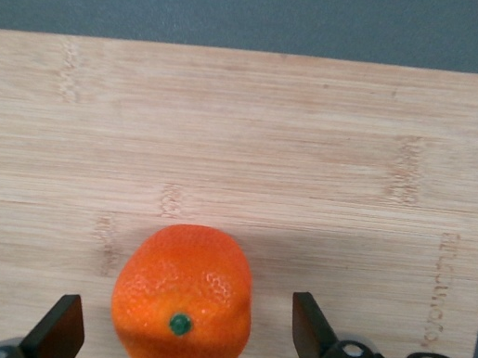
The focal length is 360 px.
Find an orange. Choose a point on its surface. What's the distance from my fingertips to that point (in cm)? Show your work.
Where the fingertips would meet: pixel (189, 317), depth ≈ 16.4 cm
Orange: pixel (181, 297), depth ≈ 14.5 cm
Ahead = object depth - fingertip depth = 14.5 - 16.4 = -1.9 cm
Right of the fingertips ≈ -0.2 cm
Down from the fingertips ≈ -1.5 cm
Straight-line distance = sqrt(ahead^2 + right^2 + down^2) = sqrt((-1.9)^2 + (-0.2)^2 + (-1.5)^2) = 2.4 cm
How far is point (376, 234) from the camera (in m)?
0.20
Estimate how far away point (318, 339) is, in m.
0.12
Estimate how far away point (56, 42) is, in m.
0.19
